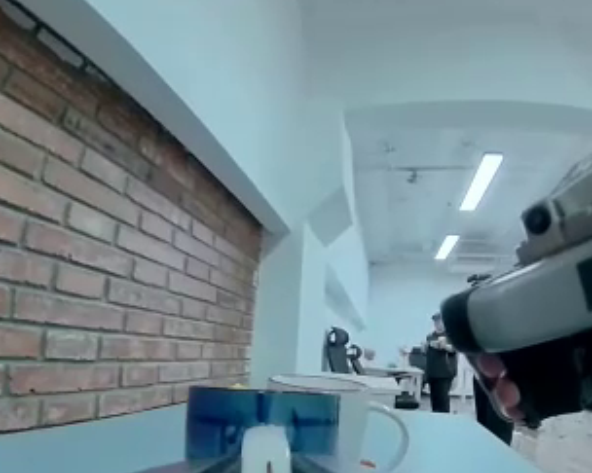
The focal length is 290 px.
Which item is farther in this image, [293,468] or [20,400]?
[20,400]

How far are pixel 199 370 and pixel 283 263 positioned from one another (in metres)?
0.56

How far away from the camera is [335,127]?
53.26 inches

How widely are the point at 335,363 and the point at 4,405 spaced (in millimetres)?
2355

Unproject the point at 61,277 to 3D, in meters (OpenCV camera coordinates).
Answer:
(-0.394, 0.049, 0.405)

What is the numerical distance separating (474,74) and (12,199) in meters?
1.82

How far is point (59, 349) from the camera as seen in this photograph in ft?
1.22

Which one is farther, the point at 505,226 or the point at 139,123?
the point at 505,226

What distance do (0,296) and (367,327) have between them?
4871 millimetres

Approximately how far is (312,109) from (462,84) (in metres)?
0.74

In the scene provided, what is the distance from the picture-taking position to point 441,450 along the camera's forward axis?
1.488 ft

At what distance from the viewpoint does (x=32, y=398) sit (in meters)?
0.30

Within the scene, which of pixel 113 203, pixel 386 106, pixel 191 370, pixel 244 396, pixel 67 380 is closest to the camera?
pixel 244 396

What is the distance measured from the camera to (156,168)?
0.68 m

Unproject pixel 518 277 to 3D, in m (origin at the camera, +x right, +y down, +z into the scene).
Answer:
(0.082, 0.011, 0.096)

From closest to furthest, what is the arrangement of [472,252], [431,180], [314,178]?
[314,178] → [431,180] → [472,252]

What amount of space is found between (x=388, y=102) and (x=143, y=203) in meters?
1.27

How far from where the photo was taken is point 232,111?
2.579 ft

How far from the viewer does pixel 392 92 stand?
145.1cm

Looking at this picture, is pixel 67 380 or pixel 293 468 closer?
pixel 293 468

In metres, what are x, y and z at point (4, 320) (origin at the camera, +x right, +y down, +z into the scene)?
(-0.422, 0.096, 0.296)

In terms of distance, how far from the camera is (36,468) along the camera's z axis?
19.5 centimetres

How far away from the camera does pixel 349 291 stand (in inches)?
107.12
